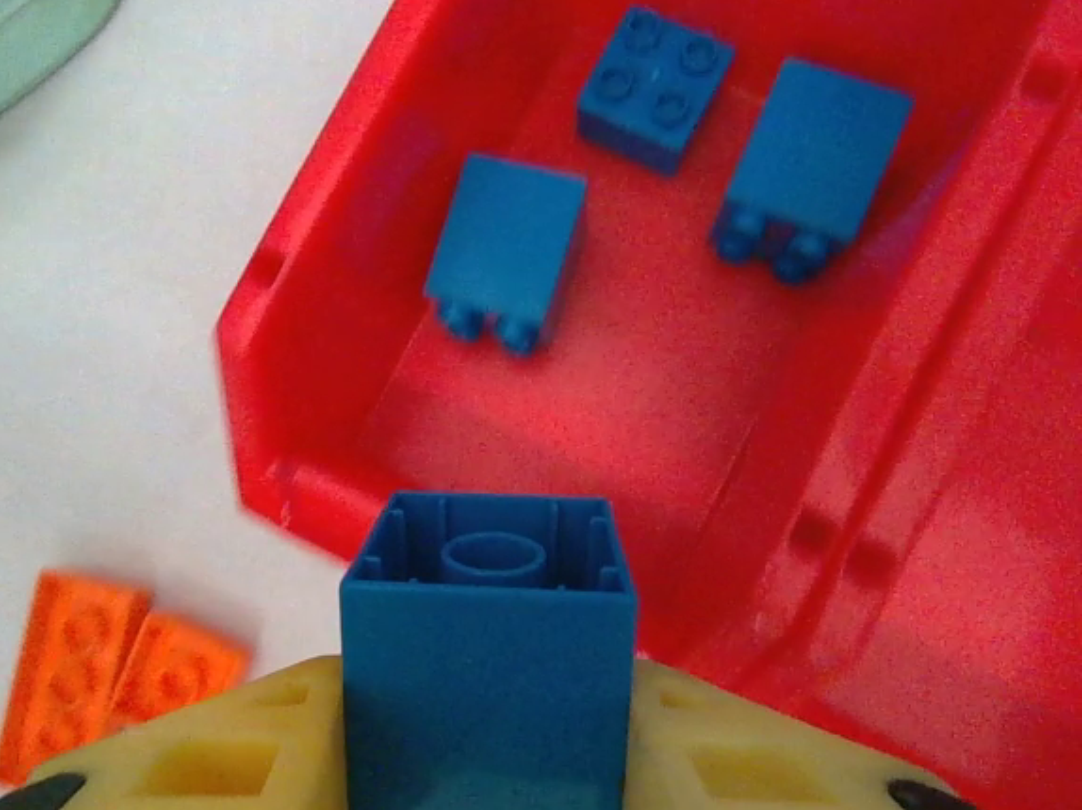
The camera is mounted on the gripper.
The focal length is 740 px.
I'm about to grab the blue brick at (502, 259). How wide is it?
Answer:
~3.2 cm.
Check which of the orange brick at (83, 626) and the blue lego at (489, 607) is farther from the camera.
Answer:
The orange brick.
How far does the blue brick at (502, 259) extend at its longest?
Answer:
~4.5 cm.
